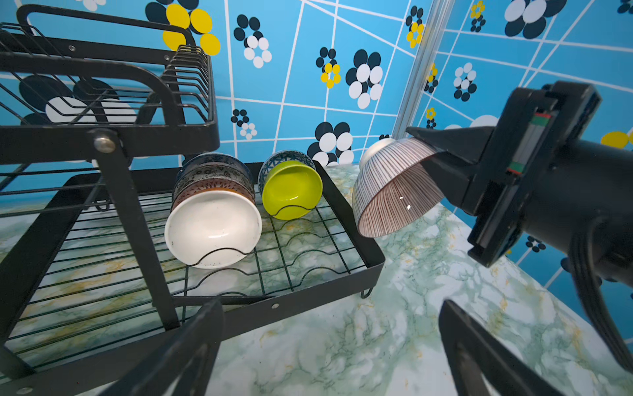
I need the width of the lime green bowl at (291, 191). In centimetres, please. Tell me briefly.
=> The physical width of the lime green bowl at (291, 191) comes out to 10.7 centimetres.
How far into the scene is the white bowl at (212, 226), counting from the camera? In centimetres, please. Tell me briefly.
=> In camera coordinates, the white bowl at (212, 226) has a depth of 34.0 centimetres.
